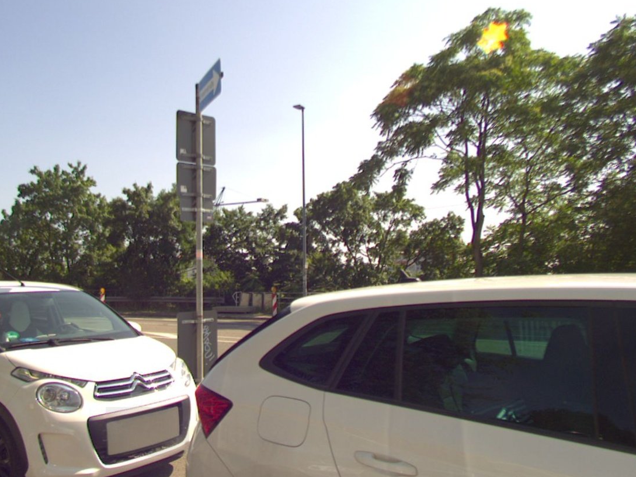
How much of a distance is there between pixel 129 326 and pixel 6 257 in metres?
43.3

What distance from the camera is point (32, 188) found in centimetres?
4205

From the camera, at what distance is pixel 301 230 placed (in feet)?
111

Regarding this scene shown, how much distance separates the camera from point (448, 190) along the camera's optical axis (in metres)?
35.3

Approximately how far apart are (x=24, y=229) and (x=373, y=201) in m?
25.2

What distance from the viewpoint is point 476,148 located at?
29.4 meters

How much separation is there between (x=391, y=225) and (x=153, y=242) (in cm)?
1565

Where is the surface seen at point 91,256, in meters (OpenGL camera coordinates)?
(-16.90, -1.22, -41.57)

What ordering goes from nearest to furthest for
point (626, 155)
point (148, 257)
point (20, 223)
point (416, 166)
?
1. point (626, 155)
2. point (416, 166)
3. point (148, 257)
4. point (20, 223)

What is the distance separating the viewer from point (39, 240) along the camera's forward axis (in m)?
40.4

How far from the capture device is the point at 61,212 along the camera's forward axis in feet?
131

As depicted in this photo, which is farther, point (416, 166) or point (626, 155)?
point (416, 166)

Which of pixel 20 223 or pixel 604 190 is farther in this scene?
pixel 20 223

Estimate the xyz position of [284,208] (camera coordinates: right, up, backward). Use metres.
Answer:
(-2.01, 1.70, -33.83)

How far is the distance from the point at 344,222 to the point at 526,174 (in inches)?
398

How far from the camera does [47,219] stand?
3978cm

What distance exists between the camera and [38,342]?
5356 mm

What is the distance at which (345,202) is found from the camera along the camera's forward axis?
112 feet

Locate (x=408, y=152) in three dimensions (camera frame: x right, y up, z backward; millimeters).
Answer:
(4017, 3837, -28378)

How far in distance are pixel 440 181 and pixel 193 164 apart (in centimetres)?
3127

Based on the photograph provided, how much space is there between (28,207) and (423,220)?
28.3 metres

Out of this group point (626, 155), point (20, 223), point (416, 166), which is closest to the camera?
point (626, 155)
